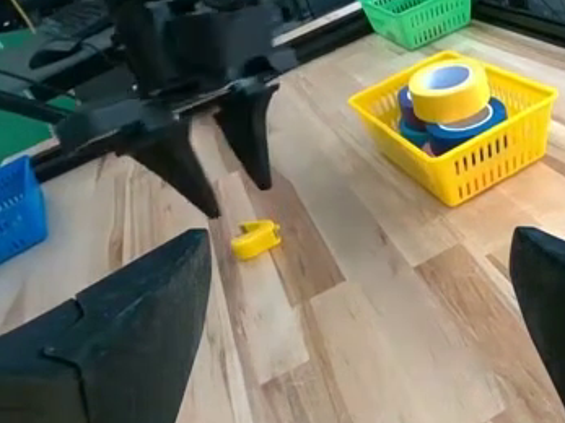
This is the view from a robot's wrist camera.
Prompt: The yellow basket located at 490,145: how far in front of the fingers, along the direction the hand points?
Response: 26.0 cm

Prompt: How far do I shift left or right to line up with the yellow basket located at 490,145?
Response: 11.3 cm right

